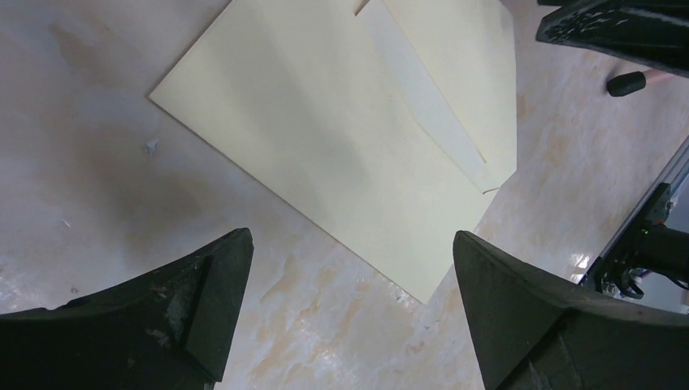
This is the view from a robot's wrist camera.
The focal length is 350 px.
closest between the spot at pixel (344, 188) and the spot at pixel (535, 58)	the spot at pixel (344, 188)
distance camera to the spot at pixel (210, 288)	10.8 centimeters
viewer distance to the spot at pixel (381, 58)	18.6 centimeters
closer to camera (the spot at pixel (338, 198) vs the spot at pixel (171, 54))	the spot at pixel (171, 54)
